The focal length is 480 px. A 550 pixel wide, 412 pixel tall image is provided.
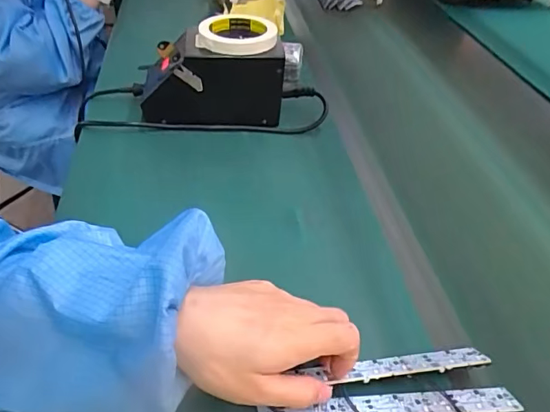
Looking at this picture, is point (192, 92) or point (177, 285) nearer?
point (177, 285)

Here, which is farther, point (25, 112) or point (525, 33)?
point (525, 33)

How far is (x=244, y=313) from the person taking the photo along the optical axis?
0.316 metres

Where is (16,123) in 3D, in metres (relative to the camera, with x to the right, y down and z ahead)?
(-0.563, -0.179, 0.993)

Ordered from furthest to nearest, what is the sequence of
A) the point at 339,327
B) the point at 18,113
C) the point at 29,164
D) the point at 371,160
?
the point at 29,164 > the point at 18,113 > the point at 371,160 > the point at 339,327

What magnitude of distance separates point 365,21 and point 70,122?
2.142 feet

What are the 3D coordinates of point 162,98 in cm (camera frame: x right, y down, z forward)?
(-15.1, -14.3, 62.3)

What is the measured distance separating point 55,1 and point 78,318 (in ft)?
2.703

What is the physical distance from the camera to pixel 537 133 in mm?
729

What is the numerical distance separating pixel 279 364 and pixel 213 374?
0.143ft

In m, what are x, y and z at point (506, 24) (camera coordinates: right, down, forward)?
(0.544, -0.430, 1.172)

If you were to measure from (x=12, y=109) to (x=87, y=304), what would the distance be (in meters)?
0.846

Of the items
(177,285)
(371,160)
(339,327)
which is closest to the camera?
(177,285)

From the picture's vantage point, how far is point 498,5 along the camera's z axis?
3.823ft

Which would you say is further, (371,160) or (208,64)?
(371,160)

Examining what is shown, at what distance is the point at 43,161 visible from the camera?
3.443ft

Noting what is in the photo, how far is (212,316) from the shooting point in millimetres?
311

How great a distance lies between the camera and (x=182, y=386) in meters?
0.323

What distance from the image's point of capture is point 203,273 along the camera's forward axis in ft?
1.151

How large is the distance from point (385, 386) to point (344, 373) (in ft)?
0.131

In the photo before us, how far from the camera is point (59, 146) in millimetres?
1005

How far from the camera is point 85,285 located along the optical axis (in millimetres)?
327

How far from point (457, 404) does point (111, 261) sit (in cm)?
27.6
